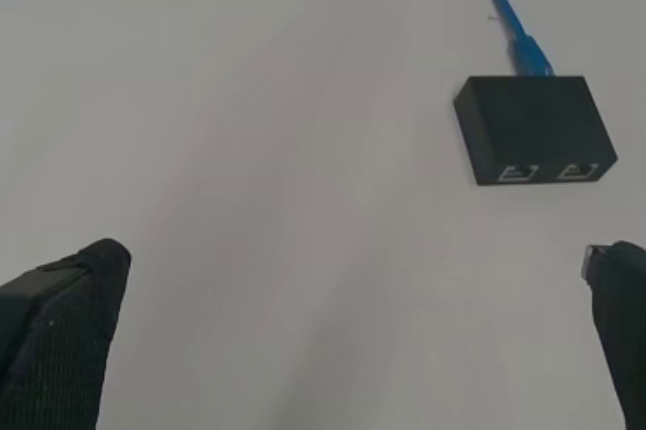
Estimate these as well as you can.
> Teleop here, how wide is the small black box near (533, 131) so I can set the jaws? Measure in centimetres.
5.5
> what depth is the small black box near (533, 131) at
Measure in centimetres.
26.1
